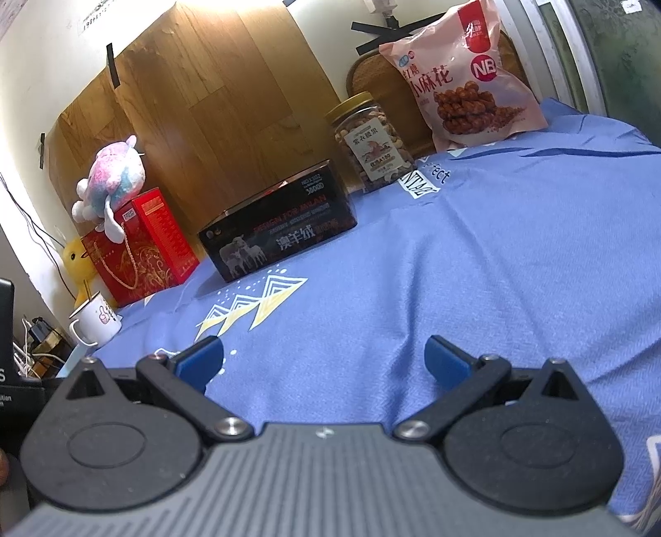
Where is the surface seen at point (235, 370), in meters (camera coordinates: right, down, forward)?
(-0.070, 0.085, 0.228)

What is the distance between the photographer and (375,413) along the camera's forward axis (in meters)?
0.139

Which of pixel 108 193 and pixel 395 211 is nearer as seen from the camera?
pixel 395 211

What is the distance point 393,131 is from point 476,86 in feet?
0.502

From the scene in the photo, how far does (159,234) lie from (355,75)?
1.555ft

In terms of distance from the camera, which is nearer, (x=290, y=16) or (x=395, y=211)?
(x=395, y=211)

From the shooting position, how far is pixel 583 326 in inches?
4.44

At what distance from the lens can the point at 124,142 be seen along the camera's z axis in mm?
533

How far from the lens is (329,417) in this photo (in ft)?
0.498

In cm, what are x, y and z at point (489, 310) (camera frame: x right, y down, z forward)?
(9.7, 2.8, 15.9)

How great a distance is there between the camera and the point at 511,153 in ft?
1.021

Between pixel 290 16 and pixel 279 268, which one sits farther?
pixel 290 16

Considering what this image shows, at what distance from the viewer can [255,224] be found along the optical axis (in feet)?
1.235

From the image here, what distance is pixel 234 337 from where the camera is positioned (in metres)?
0.270

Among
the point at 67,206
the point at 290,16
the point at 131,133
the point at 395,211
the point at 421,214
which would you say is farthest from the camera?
the point at 67,206

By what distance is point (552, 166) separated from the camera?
24.3 cm

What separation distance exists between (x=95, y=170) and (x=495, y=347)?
647 mm

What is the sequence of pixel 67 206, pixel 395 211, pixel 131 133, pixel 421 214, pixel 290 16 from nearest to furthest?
pixel 421 214 → pixel 395 211 → pixel 290 16 → pixel 131 133 → pixel 67 206

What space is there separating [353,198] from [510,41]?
0.481 m

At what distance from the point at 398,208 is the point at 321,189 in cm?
9.3

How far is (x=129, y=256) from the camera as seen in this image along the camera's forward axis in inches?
20.00

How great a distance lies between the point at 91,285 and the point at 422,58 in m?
0.788

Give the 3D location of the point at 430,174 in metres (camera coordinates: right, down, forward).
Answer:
(0.142, -0.118, 0.378)
